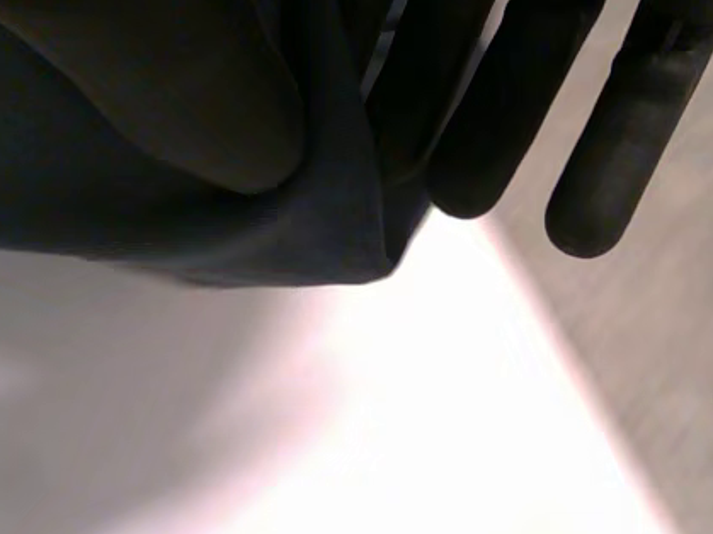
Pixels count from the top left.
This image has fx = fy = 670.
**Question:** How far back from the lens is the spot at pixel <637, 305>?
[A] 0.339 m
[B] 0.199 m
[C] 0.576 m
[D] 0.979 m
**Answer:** [C]

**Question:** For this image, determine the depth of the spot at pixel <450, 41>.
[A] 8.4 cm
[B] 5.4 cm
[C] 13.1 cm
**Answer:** [C]

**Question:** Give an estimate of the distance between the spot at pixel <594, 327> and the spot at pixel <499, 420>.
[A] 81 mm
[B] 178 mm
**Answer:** [B]

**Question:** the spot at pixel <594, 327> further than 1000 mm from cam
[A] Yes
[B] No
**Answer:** [B]

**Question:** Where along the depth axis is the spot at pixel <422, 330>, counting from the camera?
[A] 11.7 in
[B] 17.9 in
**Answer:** [B]

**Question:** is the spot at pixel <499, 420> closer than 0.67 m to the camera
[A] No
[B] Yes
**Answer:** [B]

